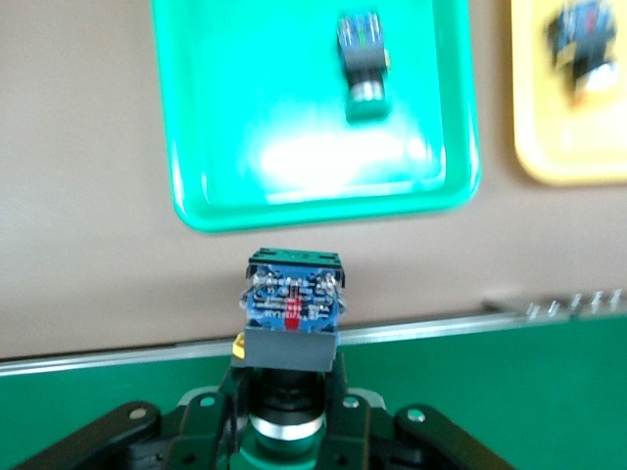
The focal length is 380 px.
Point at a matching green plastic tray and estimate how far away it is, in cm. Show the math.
Pixel: (266, 152)
Edges: (165, 117), (474, 94)
Apparent size = sqrt((474 - 165)**2 + (117 - 94)**2) = 310 px
Actual size ~ 24.9 cm
Depth = focal length * actual size / apparent size = 380 * 24.9 / 310 = 30.5 cm
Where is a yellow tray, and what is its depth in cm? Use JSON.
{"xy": [569, 144], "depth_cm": 32.2}
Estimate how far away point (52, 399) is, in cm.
27.1
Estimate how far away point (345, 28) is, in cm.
29.7
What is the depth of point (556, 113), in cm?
32.1
